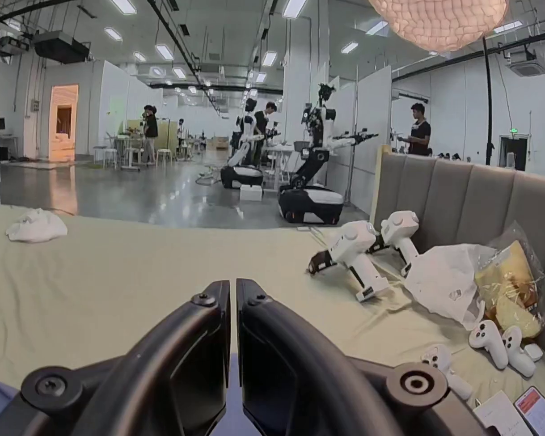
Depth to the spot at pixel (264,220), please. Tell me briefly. 2.8 meters.
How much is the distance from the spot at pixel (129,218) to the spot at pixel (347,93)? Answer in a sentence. That's roughly 3.4 meters.
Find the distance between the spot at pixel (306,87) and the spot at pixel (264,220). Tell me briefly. Estimated: 4.2 meters.
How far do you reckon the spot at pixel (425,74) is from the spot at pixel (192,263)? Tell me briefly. Best guess: 8.9 meters.
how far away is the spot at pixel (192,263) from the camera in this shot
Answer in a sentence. It's 0.7 meters away.
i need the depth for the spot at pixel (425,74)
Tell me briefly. About 6.4 meters.
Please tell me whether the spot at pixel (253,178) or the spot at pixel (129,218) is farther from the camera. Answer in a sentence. The spot at pixel (253,178) sits farther back.
